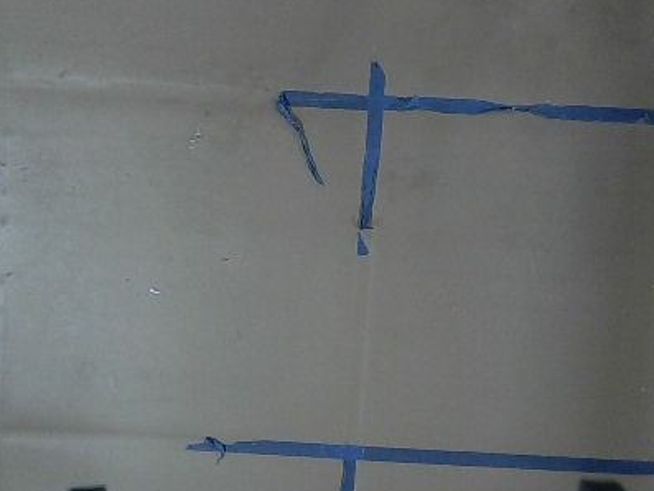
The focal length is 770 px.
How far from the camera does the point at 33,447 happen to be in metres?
0.53

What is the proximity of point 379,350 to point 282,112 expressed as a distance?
6.85 inches

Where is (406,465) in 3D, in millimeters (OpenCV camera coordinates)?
(55, 153, 541)

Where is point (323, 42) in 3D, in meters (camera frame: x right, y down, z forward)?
(-0.002, -0.133, 0.500)

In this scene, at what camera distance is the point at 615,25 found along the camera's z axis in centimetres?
50.9

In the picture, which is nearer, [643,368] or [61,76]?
[61,76]

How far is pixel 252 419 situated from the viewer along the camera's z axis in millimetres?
531

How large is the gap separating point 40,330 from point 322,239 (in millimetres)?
202

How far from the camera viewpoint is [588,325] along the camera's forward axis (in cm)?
53.5

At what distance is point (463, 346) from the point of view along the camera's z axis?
532mm

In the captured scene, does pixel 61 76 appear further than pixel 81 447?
No

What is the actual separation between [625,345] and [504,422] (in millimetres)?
97

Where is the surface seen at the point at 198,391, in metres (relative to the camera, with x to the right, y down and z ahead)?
(-0.089, 0.100, 0.526)

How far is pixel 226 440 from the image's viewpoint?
20.94 inches

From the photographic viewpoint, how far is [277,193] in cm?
51.1

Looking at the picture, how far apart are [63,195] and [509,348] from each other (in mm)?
320

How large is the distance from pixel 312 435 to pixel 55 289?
20.3 centimetres

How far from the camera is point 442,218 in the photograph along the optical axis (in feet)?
1.71

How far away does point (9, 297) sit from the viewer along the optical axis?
51.0cm

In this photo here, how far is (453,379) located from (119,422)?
23.2cm

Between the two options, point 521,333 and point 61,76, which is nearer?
point 61,76
